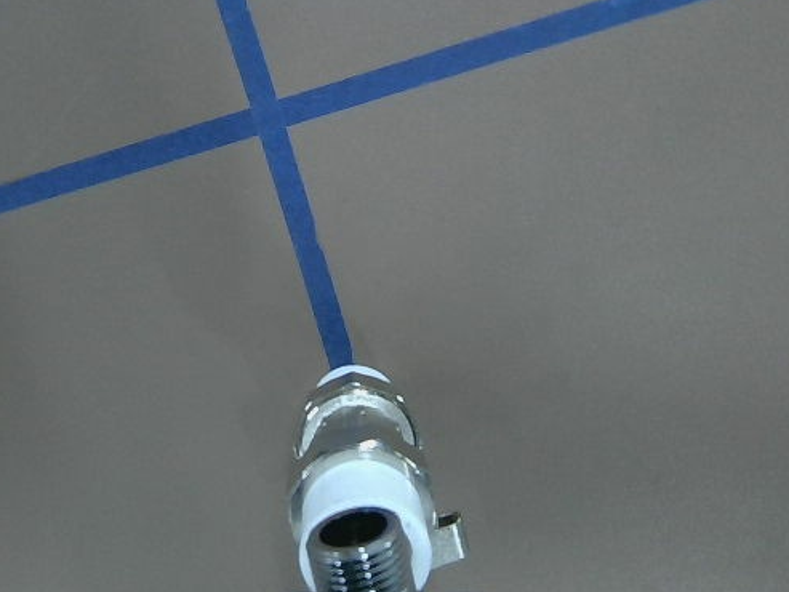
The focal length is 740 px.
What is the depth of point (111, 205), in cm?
26.7
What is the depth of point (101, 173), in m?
0.264
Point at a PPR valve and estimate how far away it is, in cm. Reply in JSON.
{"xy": [372, 535], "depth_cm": 19.2}
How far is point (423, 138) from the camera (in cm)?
25.8
